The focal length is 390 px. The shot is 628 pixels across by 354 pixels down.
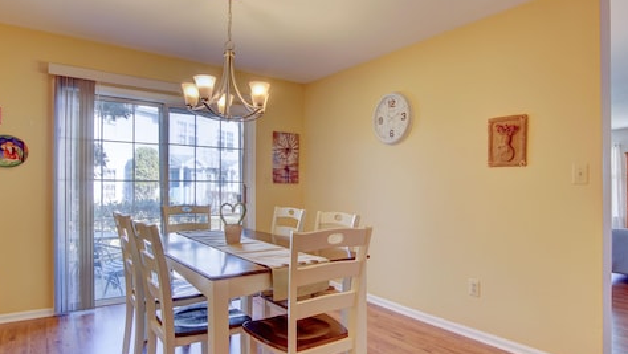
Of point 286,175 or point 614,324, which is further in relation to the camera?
point 286,175

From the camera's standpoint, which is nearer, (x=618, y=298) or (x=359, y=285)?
(x=359, y=285)

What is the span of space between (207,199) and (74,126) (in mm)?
1362

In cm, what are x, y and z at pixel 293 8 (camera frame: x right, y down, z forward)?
(-14, -121, 282)

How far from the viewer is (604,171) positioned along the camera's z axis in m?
2.22

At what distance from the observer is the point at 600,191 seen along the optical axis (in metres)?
2.22

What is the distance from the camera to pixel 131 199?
3.77m

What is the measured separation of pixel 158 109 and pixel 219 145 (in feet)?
2.31

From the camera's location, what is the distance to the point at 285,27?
315cm

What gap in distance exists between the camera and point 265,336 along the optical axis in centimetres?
179

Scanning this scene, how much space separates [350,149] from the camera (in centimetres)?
412

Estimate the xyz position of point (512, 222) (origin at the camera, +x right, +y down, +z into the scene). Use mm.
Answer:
(1400, 318, 2685)

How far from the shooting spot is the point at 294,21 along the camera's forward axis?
304 centimetres

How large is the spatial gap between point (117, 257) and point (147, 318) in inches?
73.0

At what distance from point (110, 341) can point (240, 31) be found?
256 centimetres

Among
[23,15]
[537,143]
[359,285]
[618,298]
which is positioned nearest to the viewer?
[359,285]

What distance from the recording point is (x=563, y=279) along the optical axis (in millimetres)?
2390

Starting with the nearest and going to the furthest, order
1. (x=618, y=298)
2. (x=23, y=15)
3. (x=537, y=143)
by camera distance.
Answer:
(x=537, y=143) < (x=23, y=15) < (x=618, y=298)

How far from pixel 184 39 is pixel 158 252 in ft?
7.45

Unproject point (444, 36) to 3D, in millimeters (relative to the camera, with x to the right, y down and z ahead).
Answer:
(1074, -1150, 3170)

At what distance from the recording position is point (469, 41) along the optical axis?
2.98 m

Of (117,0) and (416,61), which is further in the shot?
(416,61)

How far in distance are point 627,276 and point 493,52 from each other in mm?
4056
